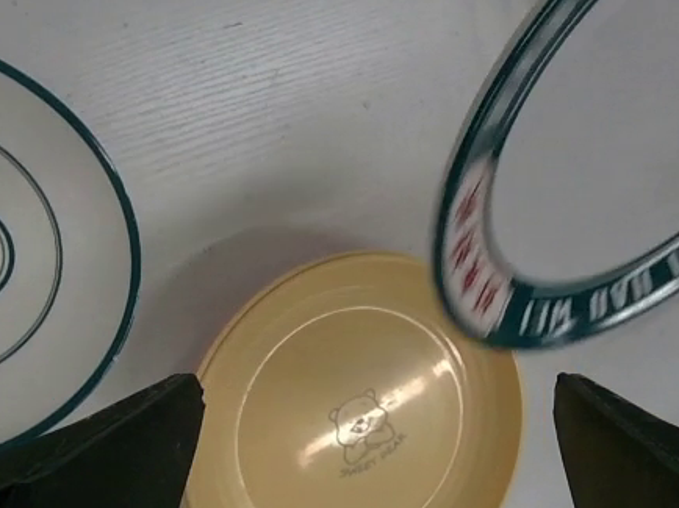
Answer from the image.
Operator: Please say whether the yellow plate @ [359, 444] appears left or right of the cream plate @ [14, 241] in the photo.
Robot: right
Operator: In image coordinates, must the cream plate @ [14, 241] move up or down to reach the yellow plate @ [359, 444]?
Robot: down
